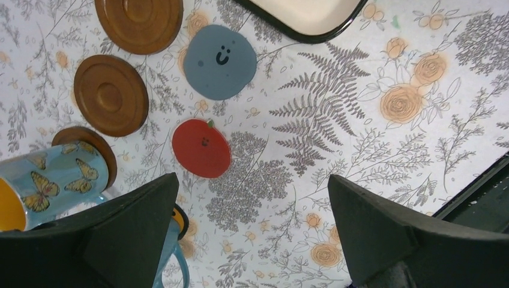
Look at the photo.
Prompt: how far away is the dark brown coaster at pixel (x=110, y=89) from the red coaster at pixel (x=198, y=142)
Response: 0.138 m

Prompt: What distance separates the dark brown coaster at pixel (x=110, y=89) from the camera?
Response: 0.342 m

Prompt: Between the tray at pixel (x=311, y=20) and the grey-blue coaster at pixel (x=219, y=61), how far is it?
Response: 0.110 m

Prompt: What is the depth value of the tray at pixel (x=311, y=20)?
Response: 0.260 m

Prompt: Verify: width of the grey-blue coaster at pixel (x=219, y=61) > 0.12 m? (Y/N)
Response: N

